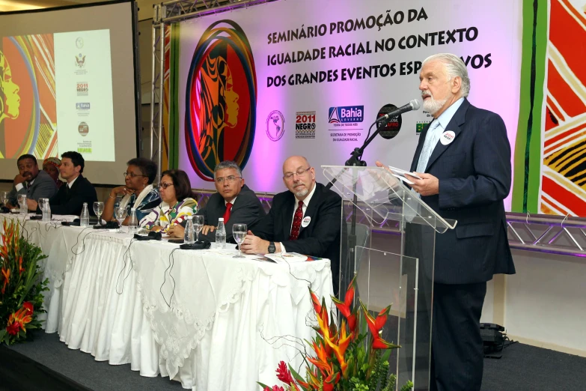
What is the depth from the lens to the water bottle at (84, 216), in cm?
444.1
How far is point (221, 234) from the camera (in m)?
3.373
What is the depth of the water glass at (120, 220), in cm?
425.4
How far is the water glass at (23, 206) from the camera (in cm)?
527.3
